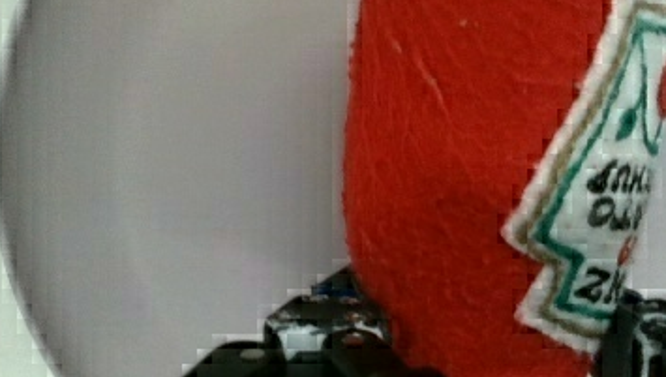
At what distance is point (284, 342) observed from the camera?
116mm

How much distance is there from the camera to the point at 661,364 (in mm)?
112

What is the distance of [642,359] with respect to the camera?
0.385 feet

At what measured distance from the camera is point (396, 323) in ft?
0.43

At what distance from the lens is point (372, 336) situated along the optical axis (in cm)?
11.2

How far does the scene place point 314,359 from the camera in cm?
11.2

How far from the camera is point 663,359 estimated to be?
0.363 feet

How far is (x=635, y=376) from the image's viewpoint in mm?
120
